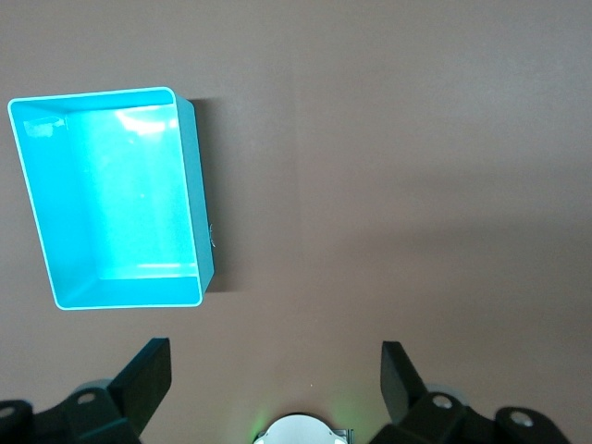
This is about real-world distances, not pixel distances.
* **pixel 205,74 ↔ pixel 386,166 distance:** 32.5cm
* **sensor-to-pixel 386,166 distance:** 58.5cm
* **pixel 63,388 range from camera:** 72.0cm
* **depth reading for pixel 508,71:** 54.2cm
